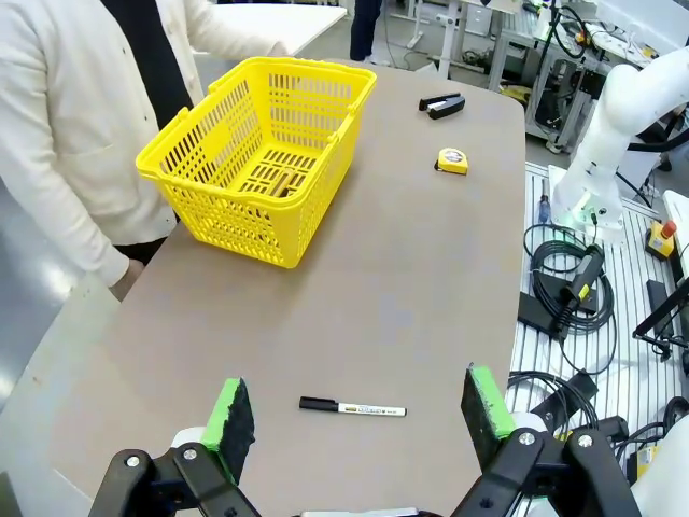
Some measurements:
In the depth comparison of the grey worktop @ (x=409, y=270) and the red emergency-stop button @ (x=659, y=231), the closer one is the grey worktop.
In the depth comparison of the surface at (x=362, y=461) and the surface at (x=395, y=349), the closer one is the surface at (x=362, y=461).
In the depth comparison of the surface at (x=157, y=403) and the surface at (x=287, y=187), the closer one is the surface at (x=157, y=403).
